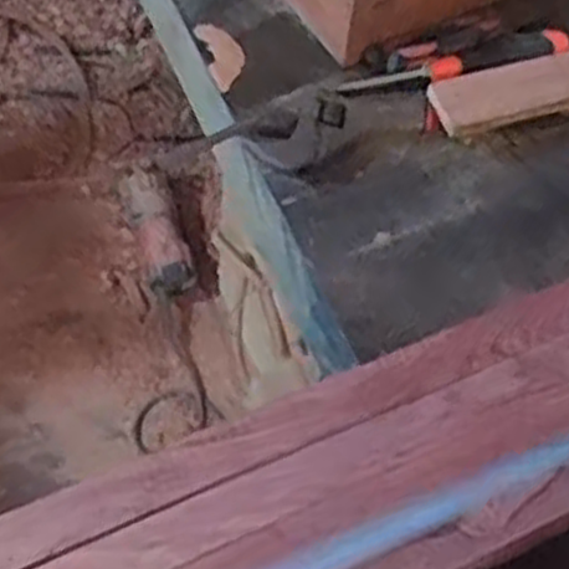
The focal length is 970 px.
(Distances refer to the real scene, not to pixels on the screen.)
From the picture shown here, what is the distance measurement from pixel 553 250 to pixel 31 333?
95.3cm

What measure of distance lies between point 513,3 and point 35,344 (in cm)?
93.3

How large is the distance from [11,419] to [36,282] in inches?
8.34

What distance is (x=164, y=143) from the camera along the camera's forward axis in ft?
5.152

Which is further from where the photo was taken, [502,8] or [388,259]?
[502,8]

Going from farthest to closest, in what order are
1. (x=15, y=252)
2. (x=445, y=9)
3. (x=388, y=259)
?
(x=15, y=252)
(x=445, y=9)
(x=388, y=259)

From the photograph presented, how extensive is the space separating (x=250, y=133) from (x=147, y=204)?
800mm

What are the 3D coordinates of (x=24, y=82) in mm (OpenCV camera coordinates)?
(-435, -337, 1611)

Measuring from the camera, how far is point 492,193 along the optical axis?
701 millimetres

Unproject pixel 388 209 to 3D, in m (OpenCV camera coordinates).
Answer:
(0.074, -0.054, 0.692)

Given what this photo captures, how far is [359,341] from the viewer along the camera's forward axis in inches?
25.47

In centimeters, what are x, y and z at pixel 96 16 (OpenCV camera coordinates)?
(-32.0, -45.5, 163.3)

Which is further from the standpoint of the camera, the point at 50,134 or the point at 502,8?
the point at 50,134

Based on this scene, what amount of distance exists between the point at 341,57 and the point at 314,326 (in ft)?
0.679

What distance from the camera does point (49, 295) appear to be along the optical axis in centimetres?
147.6

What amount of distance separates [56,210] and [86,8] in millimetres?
372

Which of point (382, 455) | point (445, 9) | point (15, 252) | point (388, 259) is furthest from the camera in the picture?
point (15, 252)

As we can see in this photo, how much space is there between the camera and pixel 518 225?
0.697m

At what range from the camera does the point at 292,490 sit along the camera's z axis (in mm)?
496

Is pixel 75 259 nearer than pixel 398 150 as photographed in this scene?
No

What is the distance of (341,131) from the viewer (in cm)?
69.8

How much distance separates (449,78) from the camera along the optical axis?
716 millimetres

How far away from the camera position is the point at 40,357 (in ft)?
4.723
